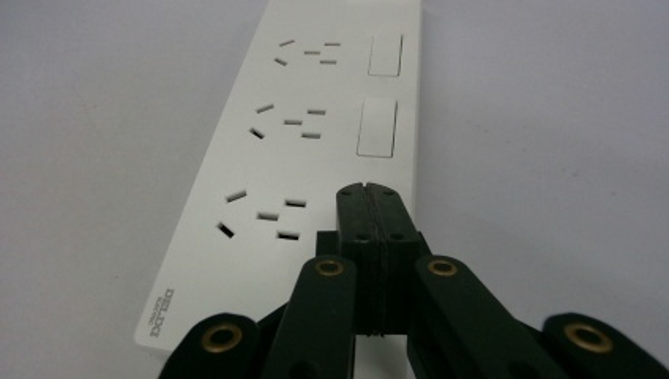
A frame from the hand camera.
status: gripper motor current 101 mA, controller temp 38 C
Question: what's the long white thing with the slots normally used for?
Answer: Plugging in electrical devices

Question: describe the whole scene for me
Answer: A white power strip lies on a plain, pale surface, with rows of slotted sockets on the left and rectangular switches on the right. A black gripper with brass-coloured pivots reaches in from the bottom, its jaws together over the strip. Nothing is plugged into the visible sockets.

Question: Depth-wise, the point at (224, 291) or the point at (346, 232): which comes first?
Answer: point at (346, 232)

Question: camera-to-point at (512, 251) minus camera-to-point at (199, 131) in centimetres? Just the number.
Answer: -4.7

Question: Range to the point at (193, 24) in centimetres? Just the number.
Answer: 22.8

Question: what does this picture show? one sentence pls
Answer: A black robotic gripper is positioned over a white power strip on a light, plain surface.

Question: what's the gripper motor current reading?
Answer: The gripper motor current is 101 mA.

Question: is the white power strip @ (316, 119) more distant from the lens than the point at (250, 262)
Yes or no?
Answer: Yes.

